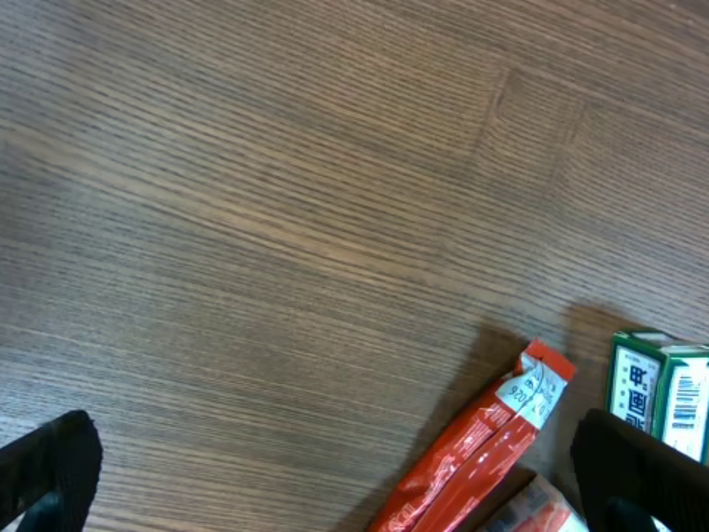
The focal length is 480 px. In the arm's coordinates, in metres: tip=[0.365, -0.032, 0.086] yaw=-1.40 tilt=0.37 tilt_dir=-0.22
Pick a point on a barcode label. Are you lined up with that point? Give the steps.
Barcode label: pixel (690, 383)
Spot straight below the gripper: (301, 322)
Offset right in the picture: about 0.151 m
Offset up in the picture: about -0.021 m
Picture right, in the arm's axes = (cos(yaw), sin(yaw)) = (cos(-1.40), sin(-1.40)) = (0.170, -0.985)
Picture up, in the arm's axes = (-sin(yaw), cos(yaw)) = (0.985, 0.170)
Move = offset right * picture right + offset up * picture up = 0.151 * (0.170, -0.985) + (-0.021) * (0.985, 0.170) = (0.005, -0.152) m
Goal = tip + move = (0.365, -0.032) + (0.005, -0.152) = (0.370, -0.184) m
Length of the move = sqrt(0.005^2 + (-0.152)^2) = 0.152 m
Lined up (within 0.02 m)? 0.152 >= 0.02, so no
